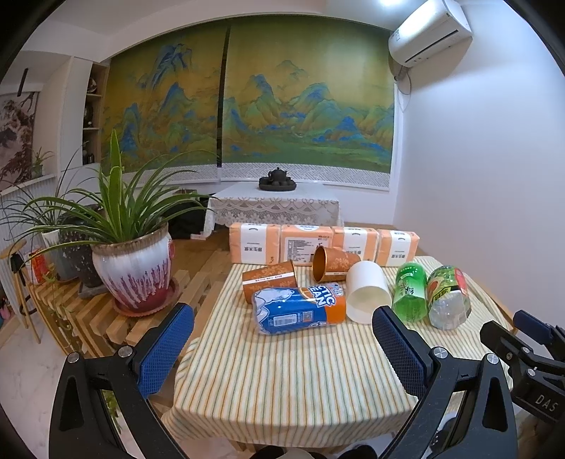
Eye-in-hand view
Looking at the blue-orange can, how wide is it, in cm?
5.9
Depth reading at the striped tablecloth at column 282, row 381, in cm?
22.2
